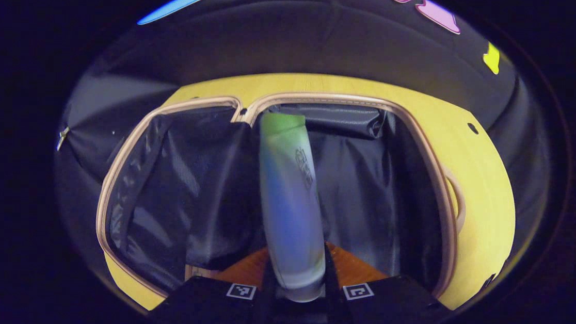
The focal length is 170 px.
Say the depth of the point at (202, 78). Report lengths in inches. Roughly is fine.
Depth: 14 inches.
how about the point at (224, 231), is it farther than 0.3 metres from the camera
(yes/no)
no
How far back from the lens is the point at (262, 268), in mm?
I'd estimate 84 millimetres.
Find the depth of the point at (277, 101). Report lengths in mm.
Roughly 204 millimetres from the viewpoint.
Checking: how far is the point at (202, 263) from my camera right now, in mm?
Its depth is about 102 millimetres.
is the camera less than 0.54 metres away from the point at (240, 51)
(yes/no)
yes
